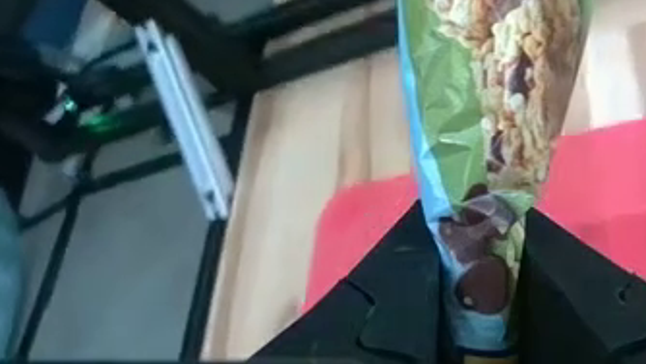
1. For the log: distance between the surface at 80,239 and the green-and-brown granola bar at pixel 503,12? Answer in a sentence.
Measured in 3D, the distance from the surface at 80,239 to the green-and-brown granola bar at pixel 503,12 is 229.9 centimeters.
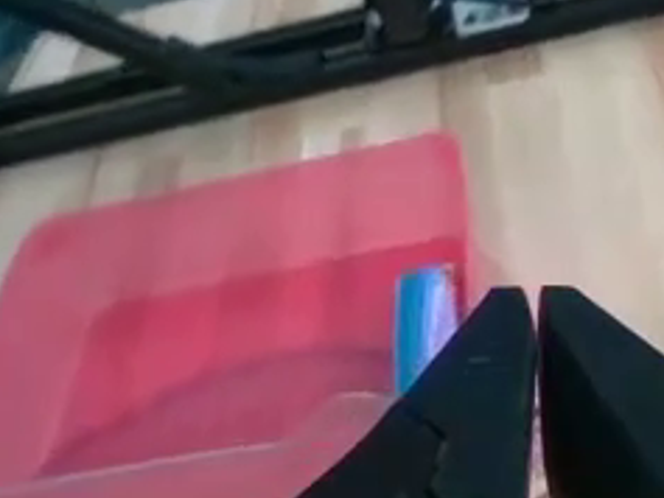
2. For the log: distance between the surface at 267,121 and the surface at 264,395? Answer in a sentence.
Measured in 3D, the distance from the surface at 267,121 to the surface at 264,395 is 23.6 centimeters.
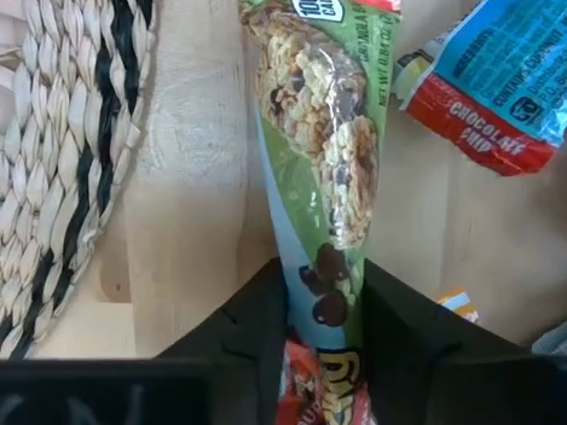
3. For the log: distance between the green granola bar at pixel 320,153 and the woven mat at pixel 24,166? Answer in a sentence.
Measured in 3D, the distance from the green granola bar at pixel 320,153 to the woven mat at pixel 24,166 is 7.9 centimeters.
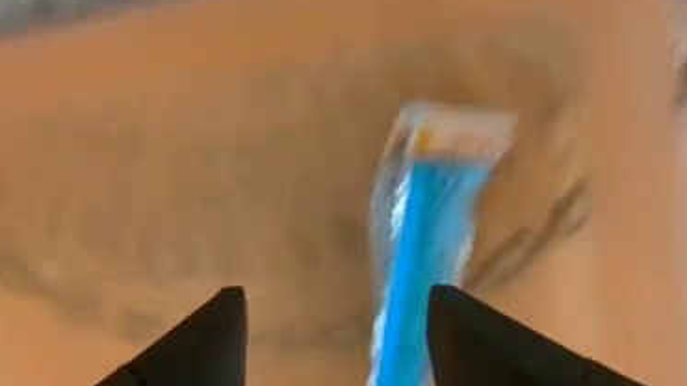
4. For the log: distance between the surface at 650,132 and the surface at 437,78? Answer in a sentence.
Measured in 3D, the distance from the surface at 650,132 to the surface at 437,78 is 6.3 centimeters.
